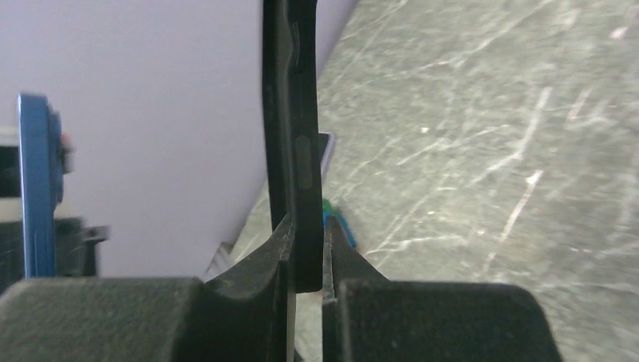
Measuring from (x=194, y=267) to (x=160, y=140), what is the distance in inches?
13.05

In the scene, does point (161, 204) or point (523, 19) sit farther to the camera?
point (161, 204)

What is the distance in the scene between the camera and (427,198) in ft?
1.61

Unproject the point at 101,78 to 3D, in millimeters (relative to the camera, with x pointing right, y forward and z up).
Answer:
(-369, 568, 174)

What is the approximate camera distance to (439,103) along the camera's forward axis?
523 mm

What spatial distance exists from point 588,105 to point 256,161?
0.63m

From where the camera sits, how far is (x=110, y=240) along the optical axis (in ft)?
2.22

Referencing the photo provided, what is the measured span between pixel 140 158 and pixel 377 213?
1.525 feet

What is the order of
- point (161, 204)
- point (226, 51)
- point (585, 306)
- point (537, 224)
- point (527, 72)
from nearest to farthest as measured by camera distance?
point (585, 306) < point (537, 224) < point (527, 72) < point (226, 51) < point (161, 204)

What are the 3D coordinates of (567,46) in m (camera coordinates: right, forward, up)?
(0.318, 0.417, 0.173)

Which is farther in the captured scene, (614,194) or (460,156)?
(460,156)

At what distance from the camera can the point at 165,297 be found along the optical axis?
0.110 feet

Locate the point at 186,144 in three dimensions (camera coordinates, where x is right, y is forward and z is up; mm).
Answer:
(-274, 692, 76)

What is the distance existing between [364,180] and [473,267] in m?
0.23

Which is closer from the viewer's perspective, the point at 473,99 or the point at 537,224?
the point at 537,224

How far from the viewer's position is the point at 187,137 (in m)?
0.69

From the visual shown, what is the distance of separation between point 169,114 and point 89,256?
1.556ft

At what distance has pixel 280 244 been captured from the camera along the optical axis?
0.11m

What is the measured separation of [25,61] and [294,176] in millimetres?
601

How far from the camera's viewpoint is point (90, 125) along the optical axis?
585 millimetres

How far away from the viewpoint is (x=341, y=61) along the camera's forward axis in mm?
728

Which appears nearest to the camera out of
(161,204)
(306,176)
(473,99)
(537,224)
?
(306,176)

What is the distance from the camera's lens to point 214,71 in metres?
0.67
